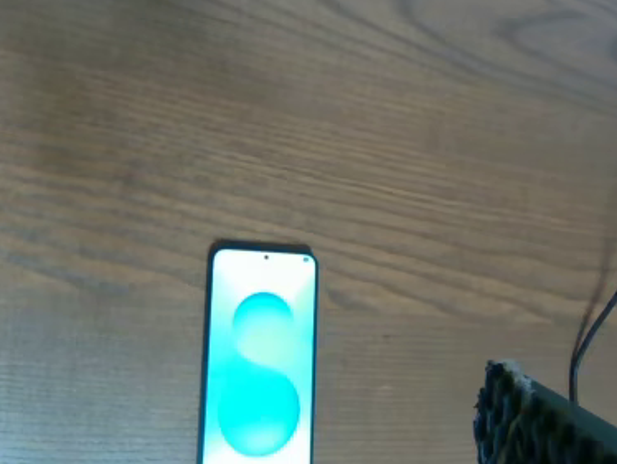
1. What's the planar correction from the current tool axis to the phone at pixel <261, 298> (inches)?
right 0.6; down 5.2
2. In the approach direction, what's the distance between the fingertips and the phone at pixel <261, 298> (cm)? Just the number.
21.7
